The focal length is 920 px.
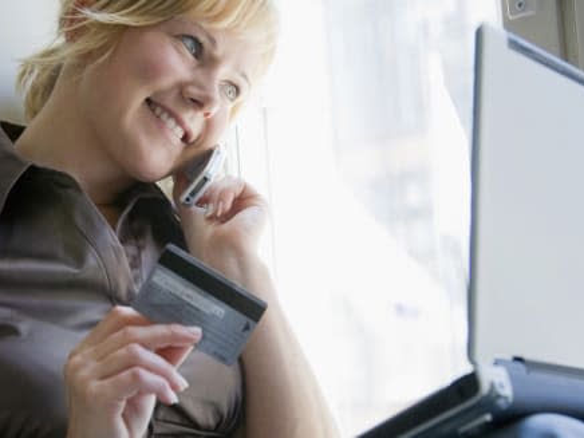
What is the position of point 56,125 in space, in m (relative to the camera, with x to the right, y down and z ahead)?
(-0.33, -0.13, 1.30)

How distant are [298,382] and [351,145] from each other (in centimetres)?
46

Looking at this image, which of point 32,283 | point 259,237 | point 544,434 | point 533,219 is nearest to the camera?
point 544,434

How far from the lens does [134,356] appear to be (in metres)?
0.87

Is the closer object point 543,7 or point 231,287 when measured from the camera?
point 231,287

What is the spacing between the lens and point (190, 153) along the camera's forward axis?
1.36 meters

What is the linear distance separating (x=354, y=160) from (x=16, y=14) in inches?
23.8

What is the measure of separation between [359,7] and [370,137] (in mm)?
225

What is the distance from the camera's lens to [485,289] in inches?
28.3

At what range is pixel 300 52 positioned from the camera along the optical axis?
1.64 metres

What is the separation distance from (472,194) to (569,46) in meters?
0.79

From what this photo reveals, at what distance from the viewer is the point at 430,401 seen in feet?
2.17

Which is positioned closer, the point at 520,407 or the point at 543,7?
the point at 520,407

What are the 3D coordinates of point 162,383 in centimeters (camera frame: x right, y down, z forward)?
(-12, 16, 88)

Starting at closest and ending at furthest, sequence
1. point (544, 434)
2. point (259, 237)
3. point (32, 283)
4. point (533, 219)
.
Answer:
1. point (544, 434)
2. point (533, 219)
3. point (32, 283)
4. point (259, 237)

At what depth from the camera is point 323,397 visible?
4.25ft

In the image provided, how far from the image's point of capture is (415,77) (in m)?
1.48

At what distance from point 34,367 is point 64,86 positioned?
1.47ft

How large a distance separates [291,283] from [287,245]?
67mm

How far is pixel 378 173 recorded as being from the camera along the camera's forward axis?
151 cm

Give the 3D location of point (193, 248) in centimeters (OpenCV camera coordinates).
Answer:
(-15, 4, 138)

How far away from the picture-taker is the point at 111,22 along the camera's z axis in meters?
1.24
